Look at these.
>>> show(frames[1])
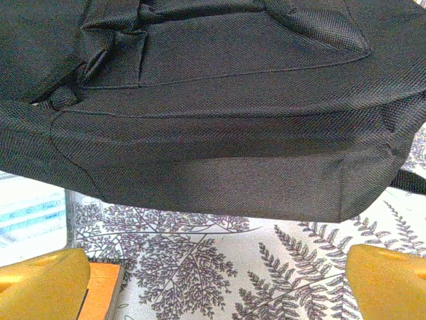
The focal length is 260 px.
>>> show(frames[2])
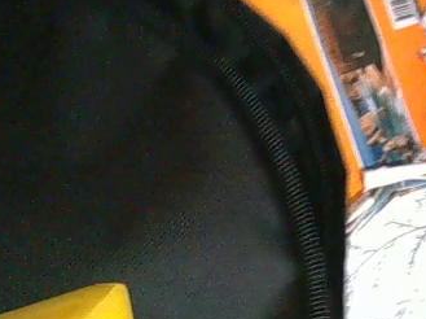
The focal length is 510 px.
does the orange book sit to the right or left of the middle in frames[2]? right
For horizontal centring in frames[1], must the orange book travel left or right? right
